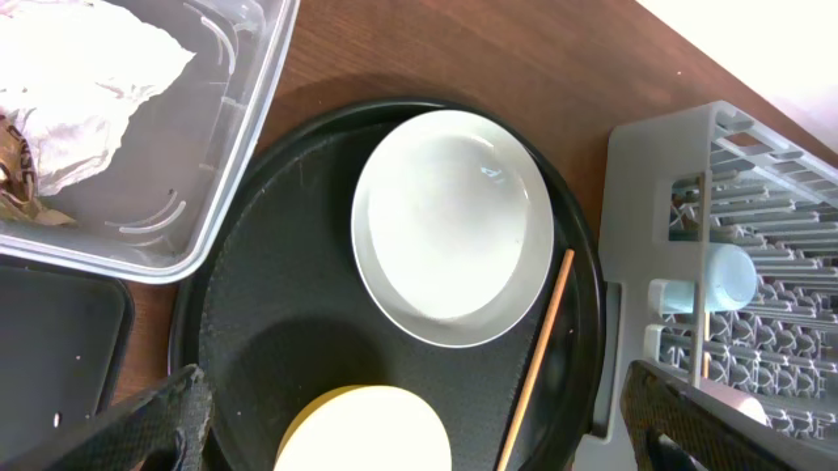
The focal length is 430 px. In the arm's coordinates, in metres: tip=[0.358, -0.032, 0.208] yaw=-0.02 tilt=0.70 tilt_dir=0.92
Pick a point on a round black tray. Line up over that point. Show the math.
Round black tray: pixel (286, 334)
Where the gripper would land: (276, 310)
Gap right in the picture ≈ 0.007 m
Gap up in the picture ≈ -0.016 m
Picture right, in the arm's axes = (cos(yaw), sin(yaw)) = (cos(-0.02), sin(-0.02)) = (1.000, -0.020)
Picture up, in the arm's axes = (-sin(yaw), cos(yaw)) = (0.020, 1.000)
Move = gap right × picture right + gap up × picture up = 0.007 × (1.000, -0.020) + (-0.016) × (0.020, 1.000) = (0.007, -0.016) m
New position = tip + move = (0.358, -0.032) + (0.007, -0.016) = (0.365, -0.048) m
Length of the move = √(0.007² + (-0.016)²) = 0.017 m
Lined up already (within 0.02 m)? 0.017 < 0.02, so yes
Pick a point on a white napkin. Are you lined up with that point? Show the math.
White napkin: pixel (92, 60)
Where the gripper would land: (276, 310)
Gap right in the picture ≈ -0.106 m
Gap up in the picture ≈ 0.137 m
Picture right, in the arm's axes = (cos(yaw), sin(yaw)) = (cos(-0.02), sin(-0.02)) = (1.000, -0.020)
Picture up, in the arm's axes = (-sin(yaw), cos(yaw)) = (0.020, 1.000)
Move = gap right × picture right + gap up × picture up = -0.106 × (1.000, -0.020) + 0.137 × (0.020, 1.000) = (-0.103, 0.139) m
New position = tip + move = (0.358, -0.032) + (-0.103, 0.139) = (0.255, 0.107) m
Length of the move = √((-0.103)² + 0.139²) = 0.173 m
Lined up (within 0.02 m)? 0.173 ≥ 0.02, so no
